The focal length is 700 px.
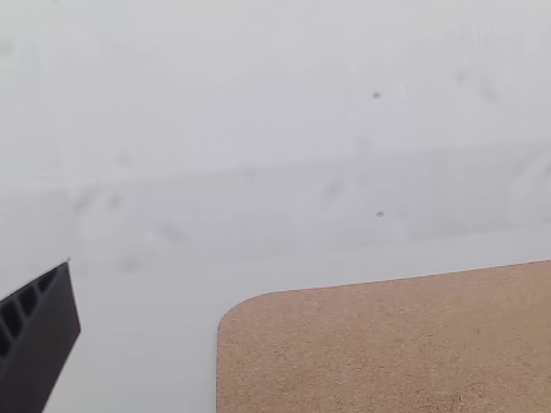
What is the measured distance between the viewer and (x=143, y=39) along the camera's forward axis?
27.13 inches

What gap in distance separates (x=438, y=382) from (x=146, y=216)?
0.50 metres

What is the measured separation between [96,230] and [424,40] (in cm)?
43.9

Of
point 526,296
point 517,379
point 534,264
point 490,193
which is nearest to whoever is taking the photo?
point 517,379

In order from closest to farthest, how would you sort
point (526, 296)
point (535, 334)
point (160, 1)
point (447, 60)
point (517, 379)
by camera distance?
point (517, 379), point (535, 334), point (526, 296), point (160, 1), point (447, 60)

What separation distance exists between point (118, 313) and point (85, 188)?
0.35m

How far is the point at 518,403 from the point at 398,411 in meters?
0.07

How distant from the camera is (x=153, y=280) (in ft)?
1.61

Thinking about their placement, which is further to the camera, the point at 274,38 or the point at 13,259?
the point at 13,259

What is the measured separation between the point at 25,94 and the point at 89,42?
9.8 centimetres

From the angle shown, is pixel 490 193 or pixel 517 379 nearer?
pixel 517 379

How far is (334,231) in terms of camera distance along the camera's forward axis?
82.7 cm

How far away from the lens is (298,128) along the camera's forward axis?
753 mm

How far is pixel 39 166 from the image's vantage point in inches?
29.91

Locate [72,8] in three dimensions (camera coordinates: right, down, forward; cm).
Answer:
(-21.4, -20.6, 66.3)

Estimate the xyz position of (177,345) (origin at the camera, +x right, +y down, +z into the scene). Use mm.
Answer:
(-63, 88, 431)

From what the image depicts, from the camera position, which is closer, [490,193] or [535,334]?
[535,334]

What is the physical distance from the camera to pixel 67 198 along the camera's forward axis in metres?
0.78

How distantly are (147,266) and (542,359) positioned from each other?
1.834ft

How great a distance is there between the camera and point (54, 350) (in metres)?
0.12

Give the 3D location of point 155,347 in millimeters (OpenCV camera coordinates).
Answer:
(-78, 90, 431)

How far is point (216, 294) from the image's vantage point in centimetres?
47.2

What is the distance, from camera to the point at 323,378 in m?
0.39
